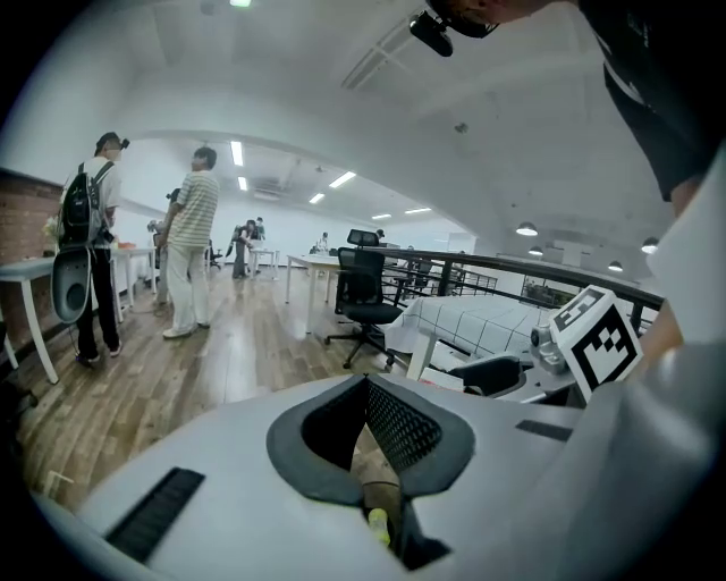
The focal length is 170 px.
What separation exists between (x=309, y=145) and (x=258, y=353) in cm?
245.8

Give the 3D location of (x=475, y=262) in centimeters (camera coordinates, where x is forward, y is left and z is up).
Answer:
(118.0, -85.4, 21.6)

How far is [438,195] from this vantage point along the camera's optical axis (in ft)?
10.589

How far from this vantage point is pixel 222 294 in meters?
2.447

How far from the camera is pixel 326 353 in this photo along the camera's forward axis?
143.7cm

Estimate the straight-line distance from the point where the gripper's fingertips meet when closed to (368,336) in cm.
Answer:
150.1

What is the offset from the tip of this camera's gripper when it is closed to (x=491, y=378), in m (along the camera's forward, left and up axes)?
(0.059, -0.148, -0.055)

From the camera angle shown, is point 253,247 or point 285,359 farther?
point 253,247

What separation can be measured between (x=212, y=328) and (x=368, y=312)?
1614mm

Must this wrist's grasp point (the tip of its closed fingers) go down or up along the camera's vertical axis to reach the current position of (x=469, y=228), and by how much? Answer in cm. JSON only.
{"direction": "up", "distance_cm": 178.7}

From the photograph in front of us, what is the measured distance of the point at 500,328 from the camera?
33.8cm

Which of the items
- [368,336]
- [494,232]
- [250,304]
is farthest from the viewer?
[494,232]

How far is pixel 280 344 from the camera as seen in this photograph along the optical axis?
1.443 m

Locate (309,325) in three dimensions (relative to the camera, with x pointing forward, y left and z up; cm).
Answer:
(173.9, 58.5, -36.3)

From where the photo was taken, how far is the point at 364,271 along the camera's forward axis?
5.816ft

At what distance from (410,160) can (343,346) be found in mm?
3201

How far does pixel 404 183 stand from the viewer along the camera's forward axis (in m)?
2.735

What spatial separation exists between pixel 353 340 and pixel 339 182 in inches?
167.57

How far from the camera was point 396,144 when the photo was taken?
234.8 cm

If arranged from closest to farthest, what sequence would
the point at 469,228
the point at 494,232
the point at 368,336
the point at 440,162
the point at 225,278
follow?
1. the point at 368,336
2. the point at 440,162
3. the point at 225,278
4. the point at 469,228
5. the point at 494,232

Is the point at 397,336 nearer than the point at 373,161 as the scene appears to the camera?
Yes

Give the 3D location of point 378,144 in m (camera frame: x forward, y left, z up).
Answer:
(2.219, -0.212, 2.302)

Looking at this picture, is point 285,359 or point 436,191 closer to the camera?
point 285,359

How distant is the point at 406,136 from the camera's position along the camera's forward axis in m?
2.343

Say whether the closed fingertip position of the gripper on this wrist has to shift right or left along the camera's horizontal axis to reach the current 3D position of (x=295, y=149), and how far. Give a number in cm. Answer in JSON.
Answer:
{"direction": "left", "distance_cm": 89.2}

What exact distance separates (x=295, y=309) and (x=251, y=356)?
125.3 centimetres

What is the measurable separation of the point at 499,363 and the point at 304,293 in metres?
3.460
